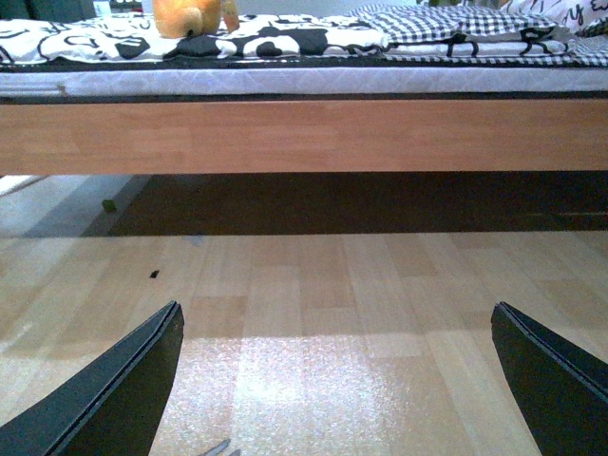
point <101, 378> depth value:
3 inches
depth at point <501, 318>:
4 inches
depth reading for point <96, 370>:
3 inches
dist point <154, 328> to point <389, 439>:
25 inches
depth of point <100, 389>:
3 inches
